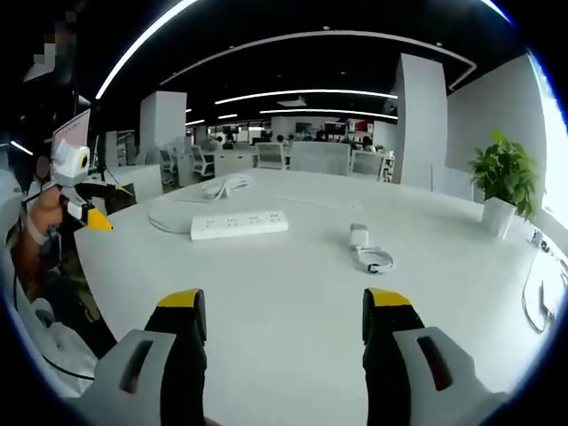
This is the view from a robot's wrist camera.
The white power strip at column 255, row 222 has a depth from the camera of 38.0 cm.
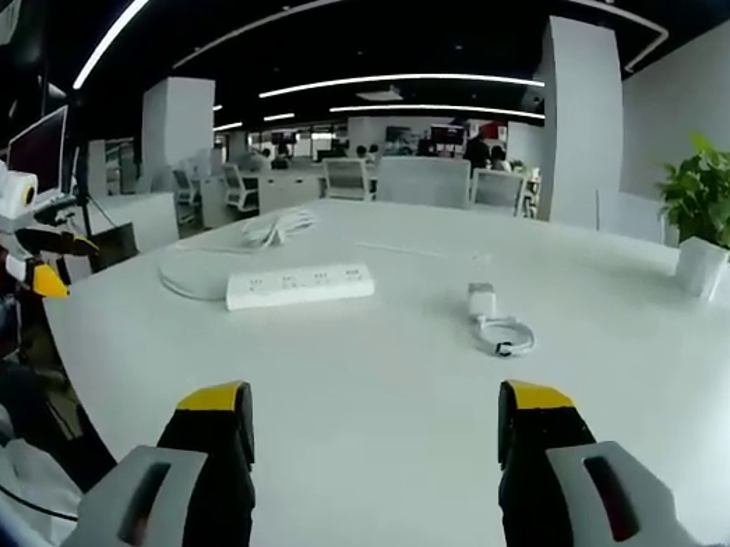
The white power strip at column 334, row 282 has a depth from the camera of 39.5 cm.
